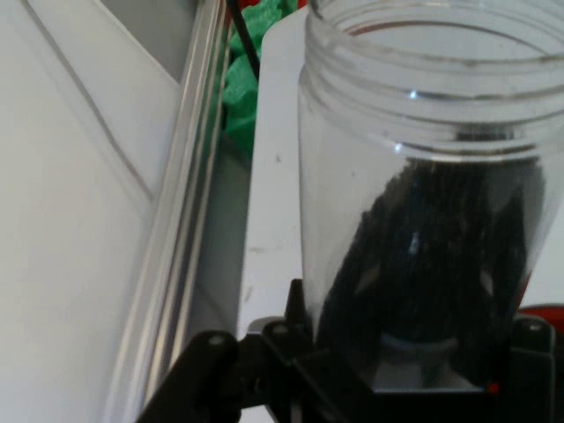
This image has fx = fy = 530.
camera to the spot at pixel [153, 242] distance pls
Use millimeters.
718

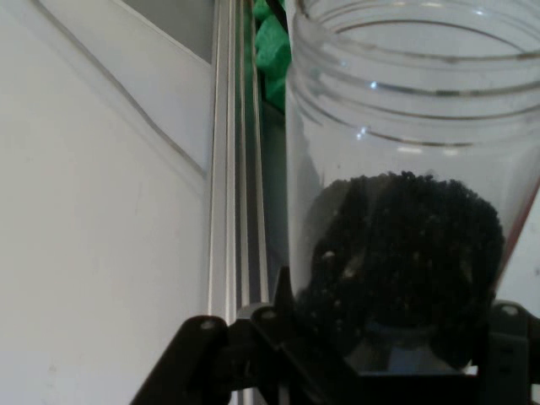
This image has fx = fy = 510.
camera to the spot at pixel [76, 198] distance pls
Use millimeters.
565

